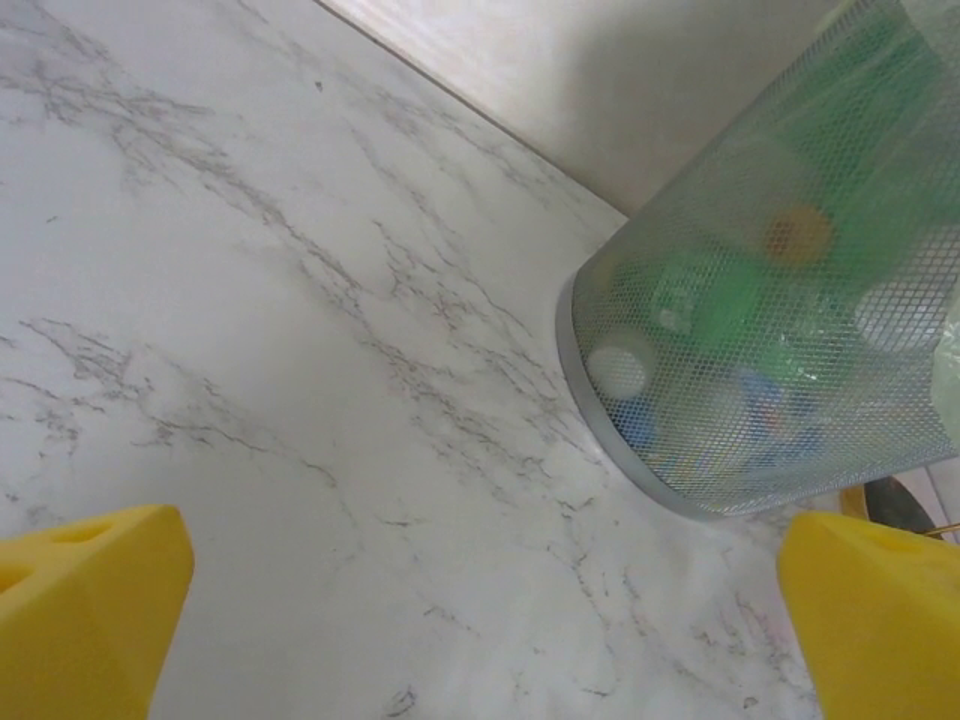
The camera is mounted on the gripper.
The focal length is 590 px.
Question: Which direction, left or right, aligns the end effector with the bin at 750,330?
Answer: right

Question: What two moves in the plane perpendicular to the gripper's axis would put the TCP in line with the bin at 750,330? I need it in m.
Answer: 0.129 meters to the right / 0.057 meters down

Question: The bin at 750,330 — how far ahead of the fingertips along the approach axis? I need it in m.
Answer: 0.190 meters

